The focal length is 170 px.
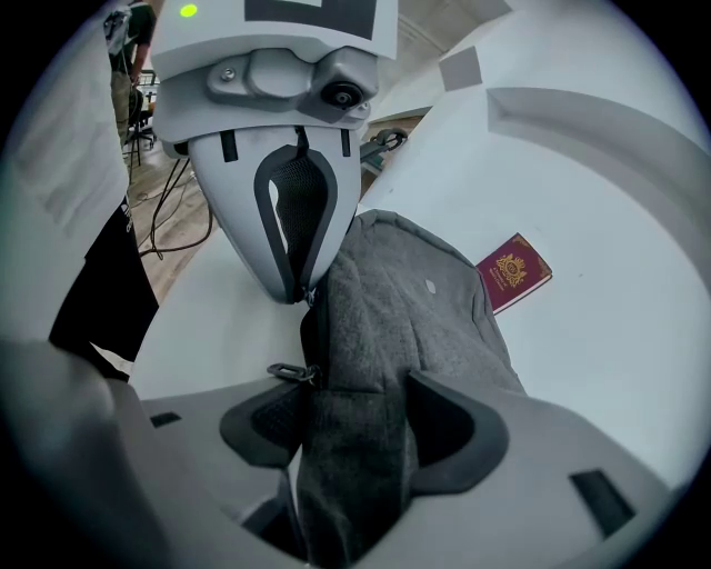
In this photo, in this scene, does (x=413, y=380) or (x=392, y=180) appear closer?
(x=413, y=380)

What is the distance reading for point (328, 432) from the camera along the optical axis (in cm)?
7.3

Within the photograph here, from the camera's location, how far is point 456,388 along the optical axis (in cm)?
6.7

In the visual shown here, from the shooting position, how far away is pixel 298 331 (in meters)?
0.127

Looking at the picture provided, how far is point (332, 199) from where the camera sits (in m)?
0.093

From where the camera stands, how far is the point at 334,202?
96 millimetres

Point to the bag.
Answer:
[428,306]

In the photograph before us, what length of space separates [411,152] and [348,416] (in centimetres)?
108.0

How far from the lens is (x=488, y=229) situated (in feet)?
1.556

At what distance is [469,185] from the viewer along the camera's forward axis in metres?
0.578

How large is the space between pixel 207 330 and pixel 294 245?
3.38 inches

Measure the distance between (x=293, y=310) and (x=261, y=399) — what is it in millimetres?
84

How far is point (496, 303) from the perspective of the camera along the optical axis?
1.216 feet

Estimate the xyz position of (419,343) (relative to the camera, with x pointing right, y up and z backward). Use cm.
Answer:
(4.7, -4.4, -12.1)

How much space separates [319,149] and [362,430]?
15.2 cm

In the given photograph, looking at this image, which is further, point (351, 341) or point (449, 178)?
point (449, 178)

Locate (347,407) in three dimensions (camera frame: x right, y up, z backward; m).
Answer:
(-0.006, -0.067, -0.082)
